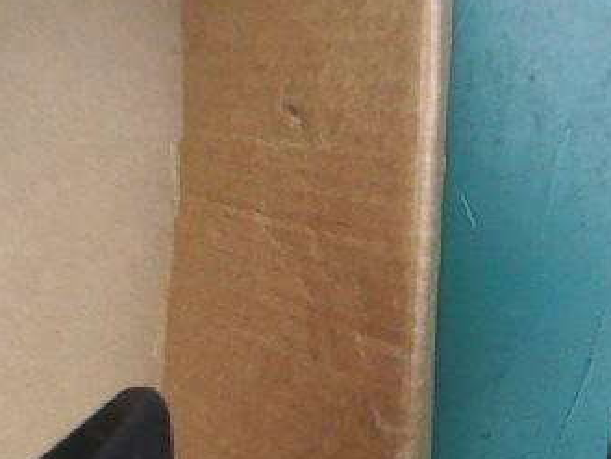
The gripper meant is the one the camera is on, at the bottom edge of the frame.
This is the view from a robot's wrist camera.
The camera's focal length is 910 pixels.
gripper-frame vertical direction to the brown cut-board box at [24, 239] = Down.
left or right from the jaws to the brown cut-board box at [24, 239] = Left.
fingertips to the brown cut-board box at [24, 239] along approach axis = 15.6 cm.
